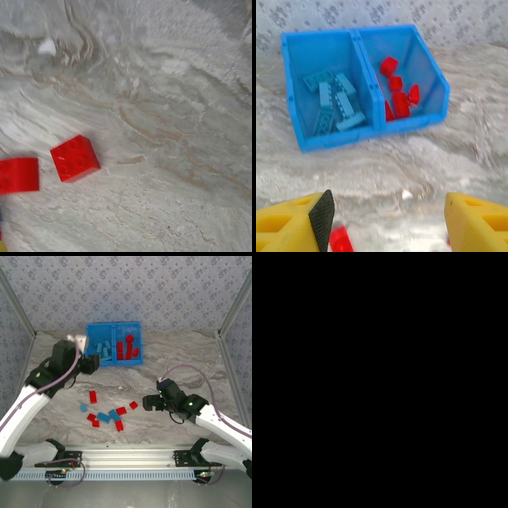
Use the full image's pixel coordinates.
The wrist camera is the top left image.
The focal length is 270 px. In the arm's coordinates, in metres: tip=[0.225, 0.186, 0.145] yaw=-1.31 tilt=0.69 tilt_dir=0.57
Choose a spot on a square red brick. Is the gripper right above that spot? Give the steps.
Square red brick: at (75, 158)
Where the gripper would land: (175, 225)
Error right in the picture ≈ -0.078 m
Error up in the picture ≈ 0.057 m
Picture right, in the arm's axes = (cos(yaw), sin(yaw)) = (cos(-1.31), sin(-1.31)) = (0.258, -0.966)
Picture up, in the arm's axes = (-sin(yaw), cos(yaw)) = (0.966, 0.258)
Move = error right * picture right + error up * picture up = -0.078 * (0.258, -0.966) + 0.057 * (0.966, 0.258) = (0.035, 0.090) m
Target = tip + move = (0.225, 0.186) + (0.035, 0.090) = (0.260, 0.276) m
Distance to move = sqrt(0.035^2 + 0.090^2) = 0.097 m
Lined up (within 0.02 m)? 0.097 >= 0.02, so no
